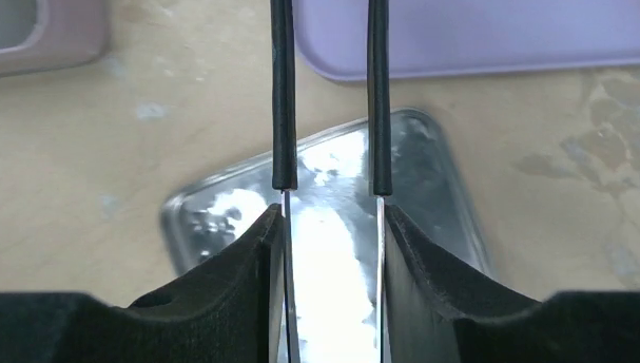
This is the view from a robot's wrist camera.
Question: how far away is the spot at pixel column 312, row 272 from the camera in this shot
(in inches)
Answer: 11.5 inches

Question: distance camera the spot at pixel column 185, row 104
(in inches)
Answer: 11.6 inches

Question: I'd like to know the distance between the spot at pixel column 312, row 272 and the spot at pixel column 538, row 110. (in inches)
Answer: 6.7 inches

Question: I want to know how far the spot at pixel column 615, row 272 is from the camera. (in inches)
Answer: 10.8 inches

Question: How far is the spot at pixel column 538, row 110 from where the picture was taken? (in inches)
Answer: 10.5 inches

Question: How far away does the spot at pixel column 132, row 100 sit from the point where this was shot? (in inches)
Answer: 11.7 inches

Question: How far back from the lens is the spot at pixel column 43, row 185? (in inches)
Answer: 12.4 inches

